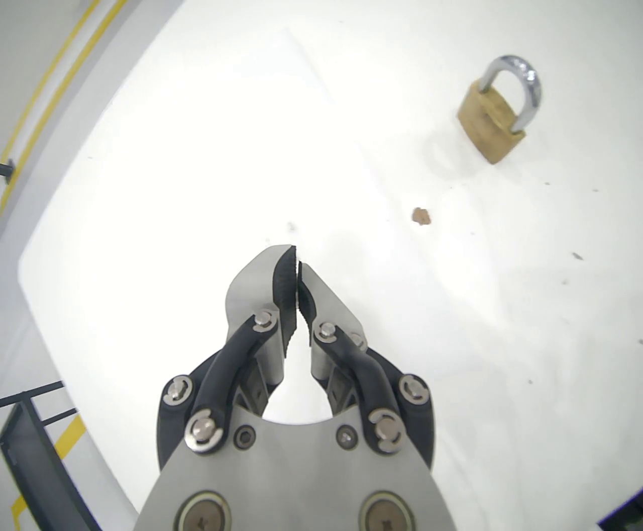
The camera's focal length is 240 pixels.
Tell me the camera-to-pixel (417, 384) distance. 69 millimeters
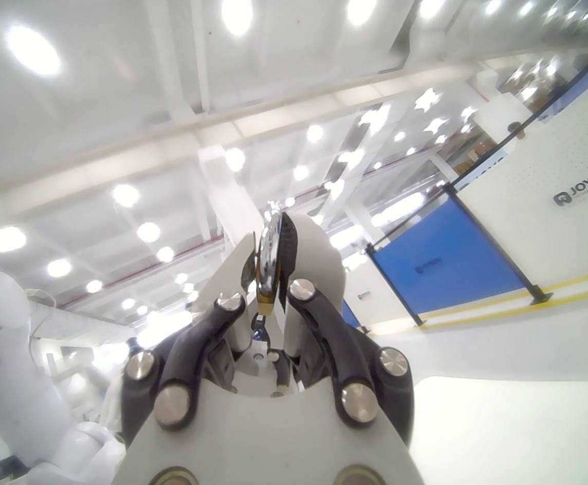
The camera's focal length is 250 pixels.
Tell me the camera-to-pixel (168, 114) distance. 3340 millimeters
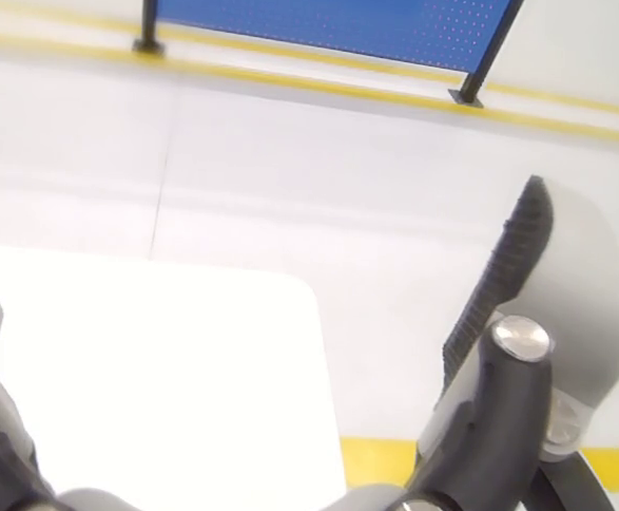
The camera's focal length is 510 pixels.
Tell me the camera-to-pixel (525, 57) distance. 2281 millimeters
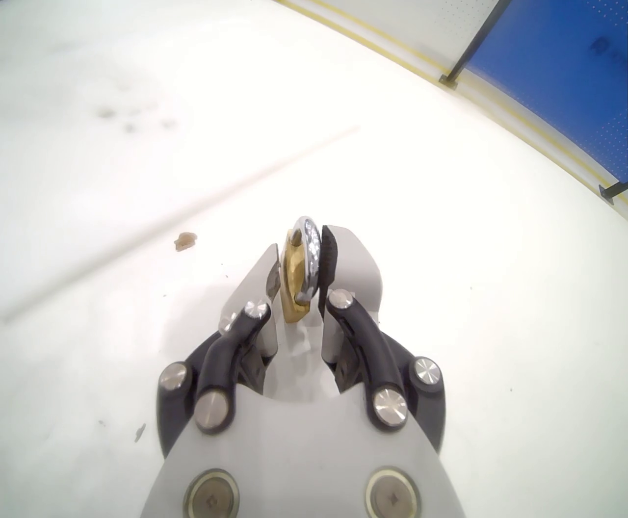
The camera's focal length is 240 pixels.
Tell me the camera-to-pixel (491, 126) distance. 287 millimeters
